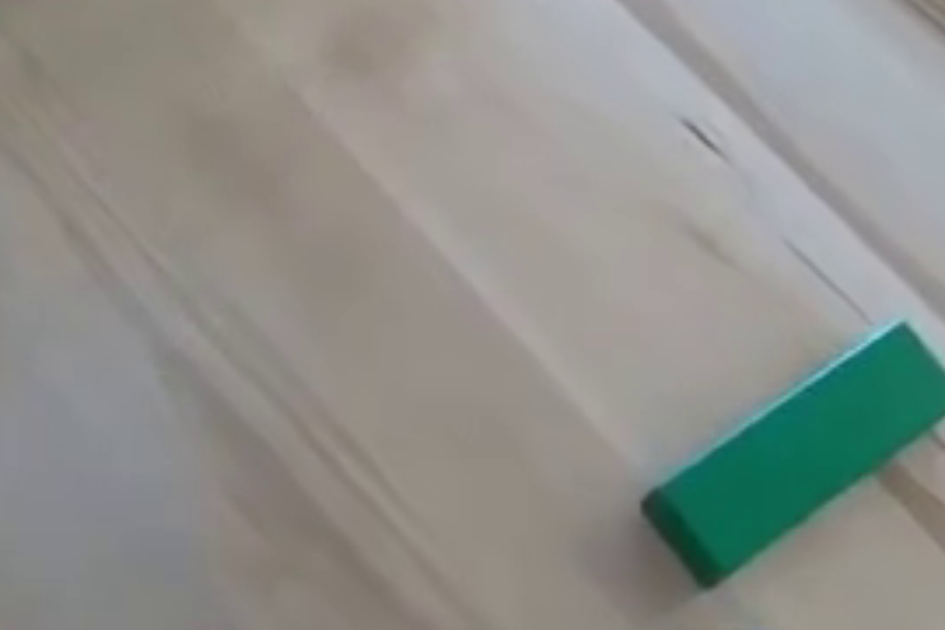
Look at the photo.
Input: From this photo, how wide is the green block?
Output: 1.0 inches
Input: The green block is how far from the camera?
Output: 9.8 inches
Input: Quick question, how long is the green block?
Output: 3.0 inches
